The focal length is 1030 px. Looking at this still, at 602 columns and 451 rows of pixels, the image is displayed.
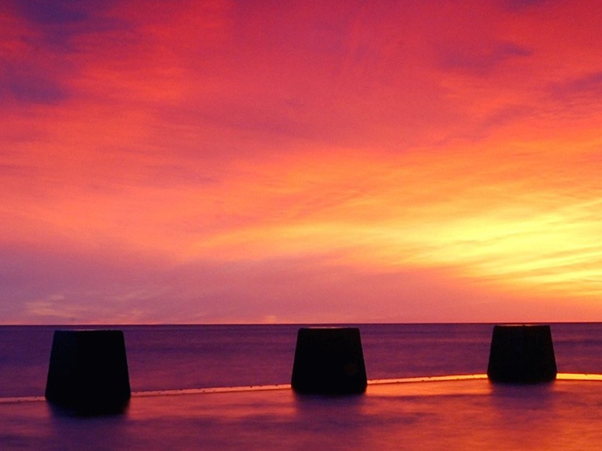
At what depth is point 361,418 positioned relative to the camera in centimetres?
1338

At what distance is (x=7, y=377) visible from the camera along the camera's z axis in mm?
57102

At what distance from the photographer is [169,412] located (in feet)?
47.2

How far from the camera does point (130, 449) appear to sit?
10253mm

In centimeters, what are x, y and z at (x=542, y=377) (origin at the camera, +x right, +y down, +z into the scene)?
(483, 306, 2015)

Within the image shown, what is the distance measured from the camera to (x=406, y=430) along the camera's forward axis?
11.9 metres

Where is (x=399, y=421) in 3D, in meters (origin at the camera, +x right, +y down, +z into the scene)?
(1.26, 2.51, 12.91)

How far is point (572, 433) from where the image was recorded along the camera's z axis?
1135 centimetres

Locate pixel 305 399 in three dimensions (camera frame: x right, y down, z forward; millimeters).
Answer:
(78, 2835, 16591)

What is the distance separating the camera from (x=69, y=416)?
14.1m

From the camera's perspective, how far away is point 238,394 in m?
17.7

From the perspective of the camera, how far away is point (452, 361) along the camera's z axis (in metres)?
73.4
